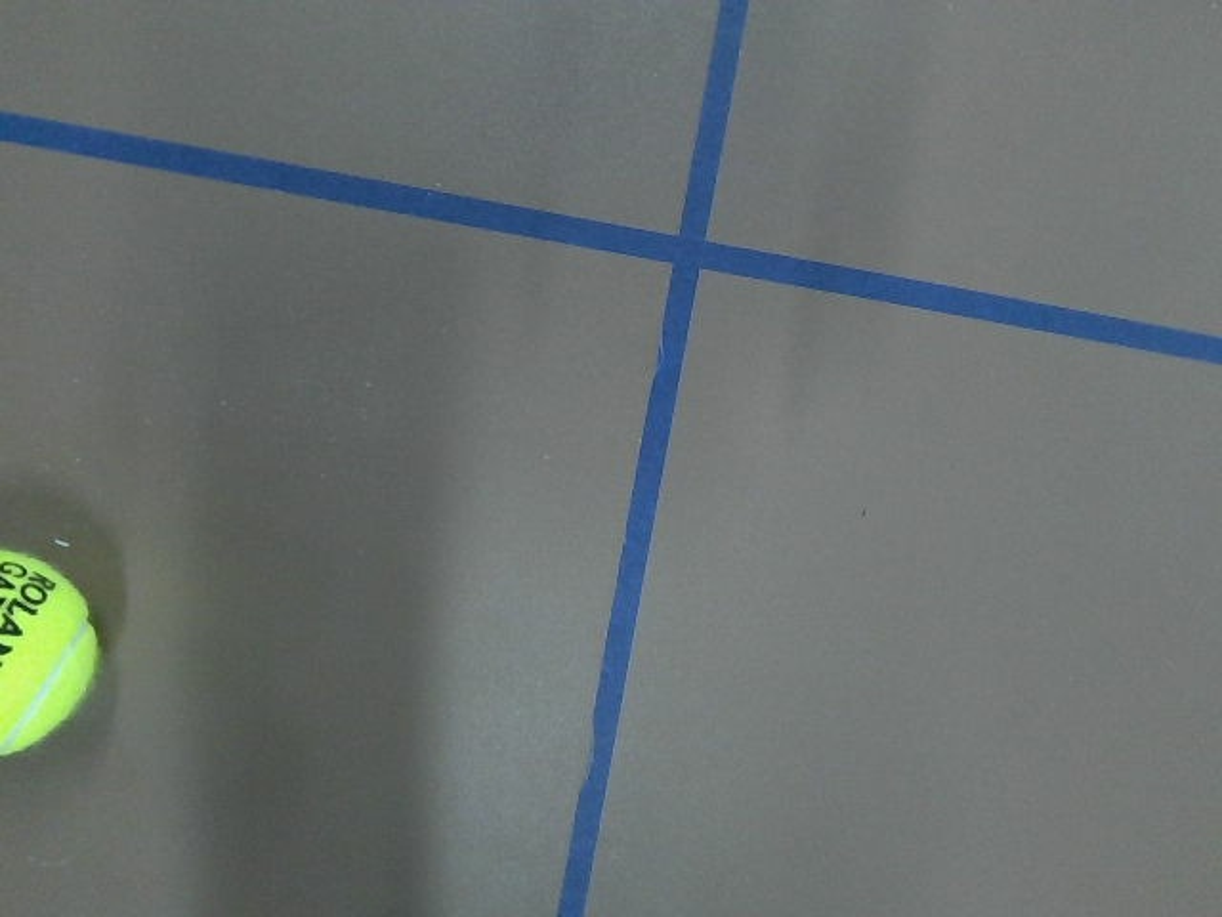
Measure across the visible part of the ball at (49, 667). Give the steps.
Physical size ~ 5.5 cm
Edge pixels: (49, 564), (49, 732)
Size in the image = 732 - 564 = 168 px
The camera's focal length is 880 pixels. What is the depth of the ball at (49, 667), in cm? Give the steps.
Distance from the camera = focal length * physical size / size in the image = 880 * 5.5 / 168 = 28.8 cm
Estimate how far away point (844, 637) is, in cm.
34.2
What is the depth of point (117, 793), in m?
0.33
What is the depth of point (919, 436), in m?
0.34
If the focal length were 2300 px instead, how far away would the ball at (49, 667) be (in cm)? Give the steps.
Distance from the camera = focal length * physical size / size in the image = 2300 * 5.5 / 168 = 75.3 cm
